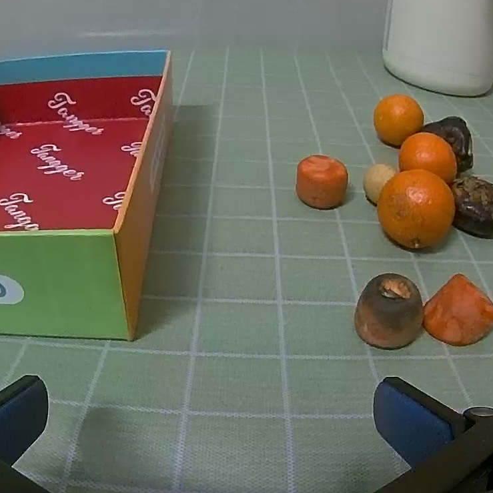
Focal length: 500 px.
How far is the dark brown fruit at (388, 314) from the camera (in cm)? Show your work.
Real size ≈ 3.2 cm
Opposite edges: (388, 273), (388, 348)
Apparent size = 348 - 273 = 75 px
Distance = focal length × real size / apparent size = 500 × 3.2 / 75 = 21.3 cm
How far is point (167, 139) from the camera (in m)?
0.345
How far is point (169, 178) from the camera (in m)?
0.318
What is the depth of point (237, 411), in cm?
18.0
